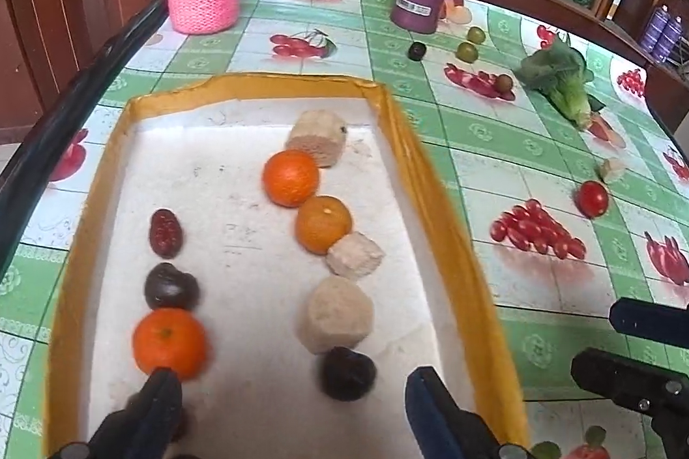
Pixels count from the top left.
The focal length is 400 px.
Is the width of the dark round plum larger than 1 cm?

yes

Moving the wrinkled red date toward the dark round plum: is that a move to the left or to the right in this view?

right

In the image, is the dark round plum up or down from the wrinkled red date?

down

